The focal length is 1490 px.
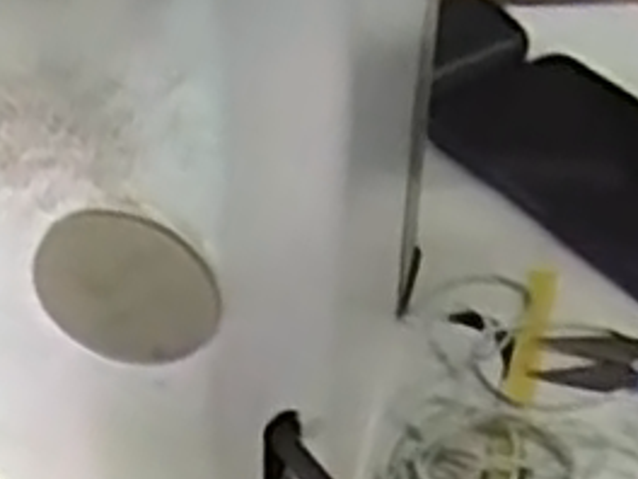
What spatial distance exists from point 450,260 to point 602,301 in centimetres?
6.6

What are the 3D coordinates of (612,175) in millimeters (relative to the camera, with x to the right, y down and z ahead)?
(121, -26, 629)

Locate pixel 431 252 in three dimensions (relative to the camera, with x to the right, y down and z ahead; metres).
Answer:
(0.045, 0.006, 0.608)

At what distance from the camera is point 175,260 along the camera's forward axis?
13.84 inches

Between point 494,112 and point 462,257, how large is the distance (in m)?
0.088

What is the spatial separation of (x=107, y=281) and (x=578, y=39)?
0.403 meters

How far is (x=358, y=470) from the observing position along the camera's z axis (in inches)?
19.58

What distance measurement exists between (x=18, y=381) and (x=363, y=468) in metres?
0.145

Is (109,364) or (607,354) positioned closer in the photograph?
(109,364)

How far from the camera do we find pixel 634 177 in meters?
0.629

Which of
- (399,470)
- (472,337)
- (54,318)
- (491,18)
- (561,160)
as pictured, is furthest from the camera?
(491,18)

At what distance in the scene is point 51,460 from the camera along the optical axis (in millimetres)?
412

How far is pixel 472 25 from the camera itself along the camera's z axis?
712mm

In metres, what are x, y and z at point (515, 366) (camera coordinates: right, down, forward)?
(0.071, 0.046, 0.542)

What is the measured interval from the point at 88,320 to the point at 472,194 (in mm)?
289

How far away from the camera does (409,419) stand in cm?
51.7

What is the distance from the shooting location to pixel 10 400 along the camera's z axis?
402 millimetres

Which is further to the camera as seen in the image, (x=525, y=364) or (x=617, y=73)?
(x=617, y=73)

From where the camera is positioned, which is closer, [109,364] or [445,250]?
[109,364]

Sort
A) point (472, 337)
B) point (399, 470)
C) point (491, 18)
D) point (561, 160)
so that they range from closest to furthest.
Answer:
point (399, 470) < point (472, 337) < point (561, 160) < point (491, 18)

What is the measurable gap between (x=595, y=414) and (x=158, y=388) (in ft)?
0.635

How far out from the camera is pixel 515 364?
544mm

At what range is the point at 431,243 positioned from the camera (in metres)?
0.612
